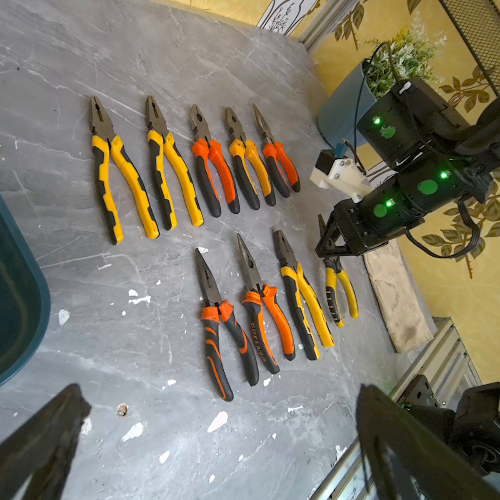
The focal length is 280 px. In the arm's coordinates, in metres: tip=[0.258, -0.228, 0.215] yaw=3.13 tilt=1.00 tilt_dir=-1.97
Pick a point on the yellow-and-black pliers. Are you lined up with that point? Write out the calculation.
Yellow-and-black pliers: at (108, 143)
Spot straight below the gripper: (102, 385)
Gap right in the picture: about -0.035 m, after correcting for the viewing angle (in raw pixels, the point is right of the landing spot)
Gap up in the picture: about 0.237 m
Picture right, in the arm's axes = (cos(yaw), sin(yaw)) = (cos(3.13), sin(3.13)) = (-1.000, 0.012)
Picture up, in the arm's axes = (-sin(yaw), cos(yaw)) = (-0.012, -1.000)
Move = gap right * picture right + gap up * picture up = -0.035 * (-1.000, 0.012) + 0.237 * (-0.012, -1.000) = (0.032, -0.237) m
Target = tip + move = (0.258, -0.228) + (0.032, -0.237) = (0.290, -0.465) m
Length of the move = sqrt(0.032^2 + (-0.237)^2) = 0.239 m
Lined up (within 0.02 m)? 0.239 >= 0.02, so no
